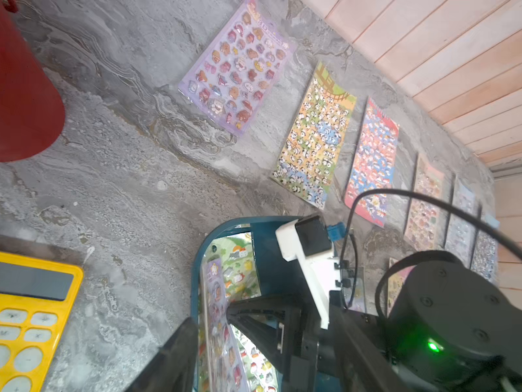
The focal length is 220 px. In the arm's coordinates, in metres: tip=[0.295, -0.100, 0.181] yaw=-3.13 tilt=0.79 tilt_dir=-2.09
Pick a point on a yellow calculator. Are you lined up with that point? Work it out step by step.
Yellow calculator: at (18, 293)
Where the gripper would land if it went straight down: (201, 281)
Gap right in the image ≈ -0.138 m
Gap up in the image ≈ -0.001 m
Image right, in the arm's axes = (cos(yaw), sin(yaw)) = (cos(-3.13), sin(-3.13)) = (-1.000, -0.012)
Image up, in the arm's axes = (-sin(yaw), cos(yaw)) = (0.012, -1.000)
Move = gap right * image right + gap up * image up = -0.138 * (-1.000, -0.012) + (-0.001) * (0.012, -1.000) = (0.138, 0.003) m
Target = tip + move = (0.295, -0.100) + (0.138, 0.003) = (0.433, -0.097) m
Length of the move = sqrt(0.138^2 + 0.003^2) = 0.138 m
Lined up (within 0.02 m)? 0.138 >= 0.02, so no
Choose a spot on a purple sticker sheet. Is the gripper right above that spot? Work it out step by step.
Purple sticker sheet: at (231, 78)
Where the gripper would land if it went straight down: (201, 281)
Gap right in the image ≈ 0.031 m
Gap up in the image ≈ 0.242 m
Image right, in the arm's axes = (cos(yaw), sin(yaw)) = (cos(-3.13), sin(-3.13)) = (-1.000, -0.012)
Image up, in the arm's axes = (-sin(yaw), cos(yaw)) = (0.012, -1.000)
Move = gap right * image right + gap up * image up = 0.031 * (-1.000, -0.012) + 0.242 * (0.012, -1.000) = (-0.028, -0.242) m
Target = tip + move = (0.295, -0.100) + (-0.028, -0.242) = (0.267, -0.342) m
Length of the move = sqrt((-0.028)^2 + (-0.242)^2) = 0.244 m
Lined up (within 0.02 m)? 0.244 >= 0.02, so no
